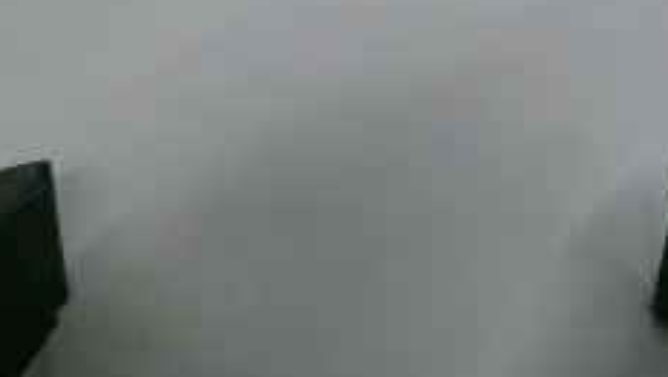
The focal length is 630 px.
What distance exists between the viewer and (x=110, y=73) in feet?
0.377

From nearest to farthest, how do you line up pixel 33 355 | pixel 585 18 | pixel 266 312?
pixel 33 355, pixel 266 312, pixel 585 18

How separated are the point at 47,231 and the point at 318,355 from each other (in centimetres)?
4.4

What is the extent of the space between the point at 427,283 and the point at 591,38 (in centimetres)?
5.9

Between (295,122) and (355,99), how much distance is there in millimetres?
12

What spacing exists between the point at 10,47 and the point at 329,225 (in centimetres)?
7.1

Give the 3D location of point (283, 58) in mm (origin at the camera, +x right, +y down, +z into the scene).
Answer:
(-10, -25, 117)

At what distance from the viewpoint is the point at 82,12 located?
120 mm

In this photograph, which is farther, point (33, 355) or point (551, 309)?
point (551, 309)

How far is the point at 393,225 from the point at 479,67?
0.118 ft

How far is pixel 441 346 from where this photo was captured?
0.329 feet

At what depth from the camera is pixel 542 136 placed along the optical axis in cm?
11.4

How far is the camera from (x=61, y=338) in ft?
0.321

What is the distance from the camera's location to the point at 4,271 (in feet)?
0.233

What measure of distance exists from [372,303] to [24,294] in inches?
2.03

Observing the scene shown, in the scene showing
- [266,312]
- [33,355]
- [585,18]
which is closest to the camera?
[33,355]

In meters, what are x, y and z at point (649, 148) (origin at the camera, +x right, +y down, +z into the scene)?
(0.056, -0.007, 0.114)

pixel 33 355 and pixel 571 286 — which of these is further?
pixel 571 286

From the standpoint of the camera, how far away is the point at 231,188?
0.108m

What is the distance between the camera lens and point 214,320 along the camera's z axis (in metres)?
0.100

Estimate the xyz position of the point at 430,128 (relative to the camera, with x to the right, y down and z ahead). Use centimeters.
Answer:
(1.7, -1.1, 11.3)

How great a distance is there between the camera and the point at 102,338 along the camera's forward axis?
0.098m
